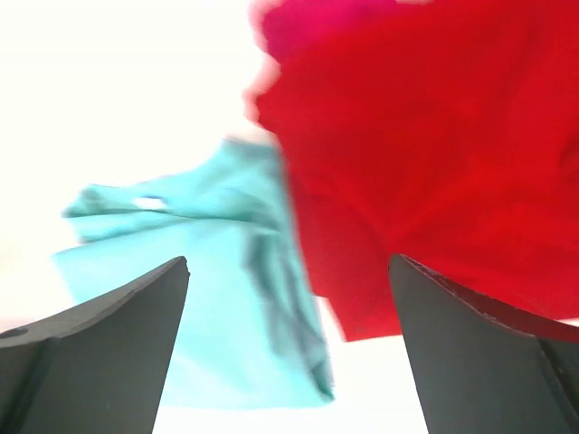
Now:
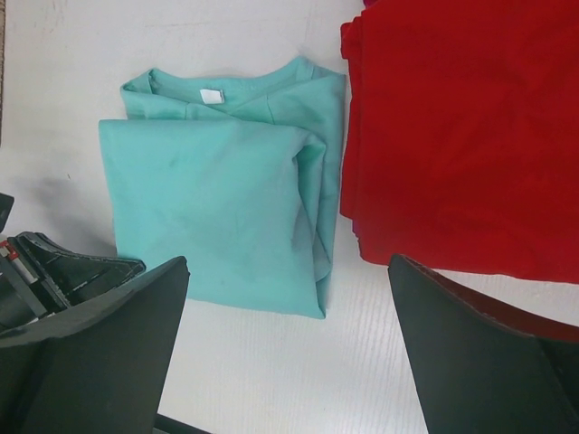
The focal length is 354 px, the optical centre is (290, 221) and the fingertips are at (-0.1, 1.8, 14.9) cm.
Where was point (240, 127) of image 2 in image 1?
[188, 227]
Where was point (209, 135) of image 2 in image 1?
[161, 244]
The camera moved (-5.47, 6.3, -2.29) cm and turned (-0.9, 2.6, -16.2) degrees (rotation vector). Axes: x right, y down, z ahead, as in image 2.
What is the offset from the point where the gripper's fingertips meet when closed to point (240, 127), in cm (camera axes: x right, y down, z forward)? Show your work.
In image 1: (188, 227)
Lens distortion: small
Without the rotation = (188, 227) rotated by (0.9, -2.6, 16.2) degrees = (174, 190)
Parallax in x = 174 - 240 = -66 px
Pixels from centre = 174 - 290 = -116 px
Depth = (focal length · move right - pixels from centre · move ahead) / parallax = (354 · (-5.47) - (-116) · (-2.29)) / (-66) = (-1936.38 - 265.64) / (-66) = -2202.02 / (-66) = 33.4 cm
Right of the camera = (x - centre x) · depth / focal length = (240 - 290) · 33.4 / 354 = -4.7 cm
Down from the camera = (y - centre y) · depth / focal length = (127 - 221) · 33.4 / 354 = -8.9 cm
Offset = (right, down, depth) - fingertips = (-4.7, -8.9, 33.4) - (-0.1, 1.8, 14.9) = (-4.6, -10.7, 18.5) cm
Would closing now pinch that exact spot? no
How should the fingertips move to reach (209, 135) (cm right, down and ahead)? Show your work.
In image 1: (161, 244)
Lens distortion: small
Without the rotation = (161, 244) rotated by (0.9, -2.6, 16.2) degrees = (142, 199)
Parallax in x = 142 - 209 = -67 px
Pixels from centre = 142 - 290 = -148 px
Depth = (focal length · move right - pixels from centre · move ahead) / parallax = (354 · (-5.47) - (-148) · (-2.29)) / (-67) = (-1936.38 - 338.92) / (-67) = -2275.3 / (-67) = 34.0 cm
Right of the camera = (x - centre x) · depth / focal length = (209 - 290) · 34.0 / 354 = -7.8 cm
Down from the camera = (y - centre y) · depth / focal length = (135 - 221) · 34.0 / 354 = -8.3 cm
Offset = (right, down, depth) - fingertips = (-7.8, -8.3, 34.0) - (-0.1, 1.8, 14.9) = (-7.7, -10.1, 19.1) cm
Would closing now pinch that exact spot? no
